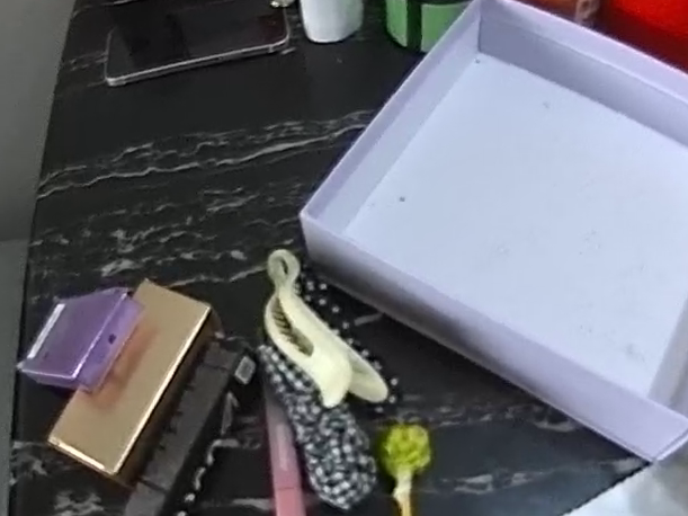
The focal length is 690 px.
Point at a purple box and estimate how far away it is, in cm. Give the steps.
Position in the image: (83, 334)
Edge pixels: (53, 385), (109, 288)
Size in pixels = √((109 - 53)² + (385 - 288)²) = 112 px
Real size ≈ 5.6 cm
Distance from the camera = focal length · real size / size in pixels = 690 · 5.6 / 112 = 34.5 cm
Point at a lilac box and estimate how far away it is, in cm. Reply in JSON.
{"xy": [559, 252], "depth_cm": 37.6}
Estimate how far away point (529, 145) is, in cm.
40.9
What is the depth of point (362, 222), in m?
0.40
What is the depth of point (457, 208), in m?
0.40
